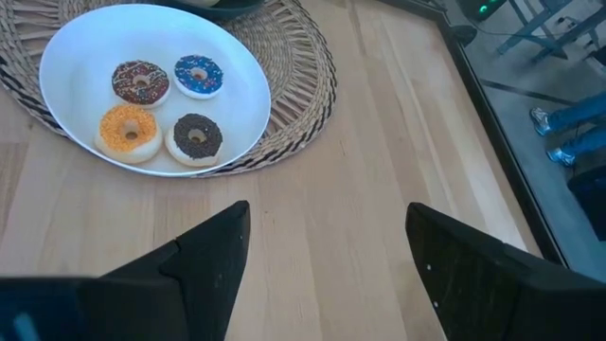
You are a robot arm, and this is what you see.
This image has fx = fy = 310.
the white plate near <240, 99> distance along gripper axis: 0.243 m.
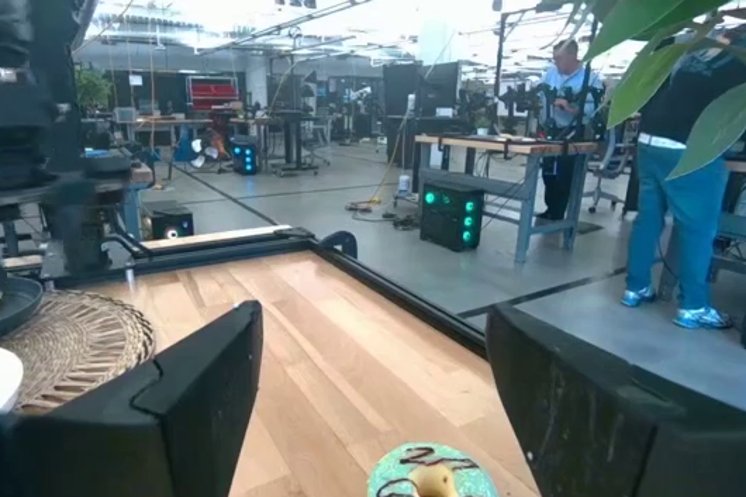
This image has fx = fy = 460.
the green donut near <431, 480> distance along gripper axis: 0.126 m.
